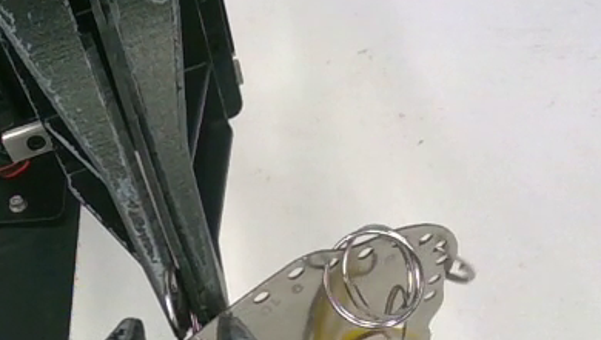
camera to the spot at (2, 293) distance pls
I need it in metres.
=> 0.423 meters
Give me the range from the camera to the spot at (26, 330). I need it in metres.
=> 0.403 meters
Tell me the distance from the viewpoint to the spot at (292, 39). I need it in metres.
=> 0.665 meters
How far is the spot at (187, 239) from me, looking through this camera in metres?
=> 0.150 meters
